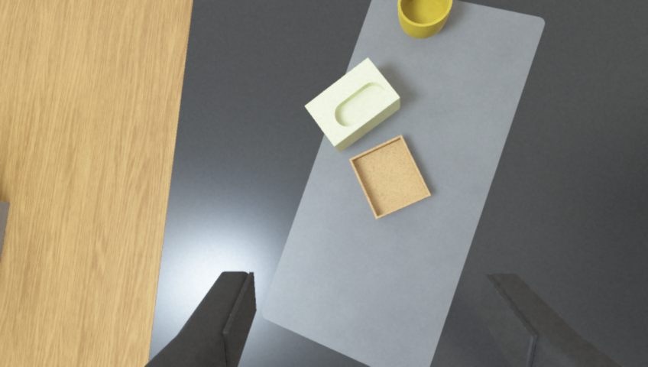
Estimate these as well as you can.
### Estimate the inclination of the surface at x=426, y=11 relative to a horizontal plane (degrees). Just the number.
0

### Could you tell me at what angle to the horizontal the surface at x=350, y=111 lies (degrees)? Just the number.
0

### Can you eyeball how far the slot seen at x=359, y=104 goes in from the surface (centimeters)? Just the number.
1.2

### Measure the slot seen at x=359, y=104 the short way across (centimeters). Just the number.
3.0

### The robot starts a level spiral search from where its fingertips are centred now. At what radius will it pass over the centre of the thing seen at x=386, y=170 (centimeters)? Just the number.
7.2

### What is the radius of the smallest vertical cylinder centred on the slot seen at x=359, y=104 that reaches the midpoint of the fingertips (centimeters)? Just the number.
15.3

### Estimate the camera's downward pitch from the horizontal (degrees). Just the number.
77

